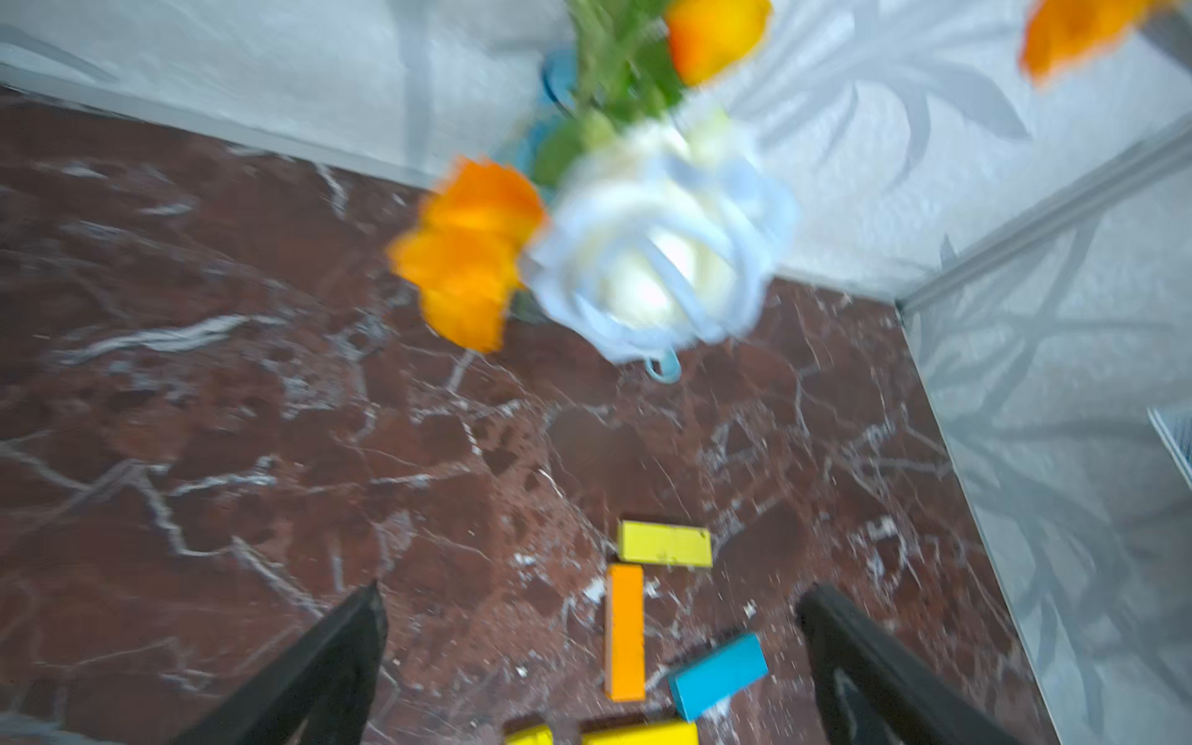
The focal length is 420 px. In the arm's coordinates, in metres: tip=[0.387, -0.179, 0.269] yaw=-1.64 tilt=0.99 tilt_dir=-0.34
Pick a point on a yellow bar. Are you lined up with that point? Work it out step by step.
Yellow bar: pixel (652, 541)
Going straight down, the gripper lands at: (465, 598)
Offset right in the image ≈ 0.154 m
Offset up in the image ≈ 0.041 m
Image right, in the arm's axes = (cos(yaw), sin(yaw)) = (cos(-1.64), sin(-1.64)) = (-0.069, -0.998)
Image up, in the arm's axes = (-sin(yaw), cos(yaw)) = (0.998, -0.069)
Move = offset right · image right + offset up · image up = 0.154 · (-0.069, -0.998) + 0.041 · (0.998, -0.069) = (0.030, -0.157) m
Goal = tip + move = (0.387, -0.179) + (0.030, -0.157) = (0.417, -0.336) m
Distance to move = √(0.030² + (-0.157)²) = 0.160 m
Lined up (within 0.02 m)? 0.160 ≥ 0.02, so no
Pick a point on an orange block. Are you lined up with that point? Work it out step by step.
Orange block: pixel (626, 606)
Going straight down, the gripper lands at: (465, 598)
Offset right in the image ≈ 0.127 m
Offset up in the image ≈ -0.006 m
Image right, in the arm's axes = (cos(yaw), sin(yaw)) = (cos(-1.64), sin(-1.64)) = (-0.069, -0.998)
Image up, in the arm's axes = (-sin(yaw), cos(yaw)) = (0.998, -0.069)
Move = offset right · image right + offset up · image up = 0.127 · (-0.069, -0.998) + (-0.006) · (0.998, -0.069) = (-0.015, -0.126) m
Goal = tip + move = (0.387, -0.179) + (-0.015, -0.126) = (0.372, -0.305) m
Distance to move = √((-0.015)² + (-0.126)²) = 0.127 m
Lined up (within 0.02 m)? 0.127 ≥ 0.02, so no
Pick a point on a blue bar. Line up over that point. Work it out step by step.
Blue bar: pixel (730, 668)
Going straight down, the gripper lands at: (465, 598)
Offset right in the image ≈ 0.222 m
Offset up in the image ≈ -0.051 m
Image right, in the arm's axes = (cos(yaw), sin(yaw)) = (cos(-1.64), sin(-1.64)) = (-0.069, -0.998)
Image up, in the arm's axes = (-sin(yaw), cos(yaw)) = (0.998, -0.069)
Move = offset right · image right + offset up · image up = 0.222 · (-0.069, -0.998) + (-0.051) · (0.998, -0.069) = (-0.066, -0.218) m
Goal = tip + move = (0.387, -0.179) + (-0.066, -0.218) = (0.321, -0.397) m
Distance to move = √((-0.066)² + (-0.218)²) = 0.228 m
Lined up before moving (within 0.02 m)? 0.228 ≥ 0.02, so no
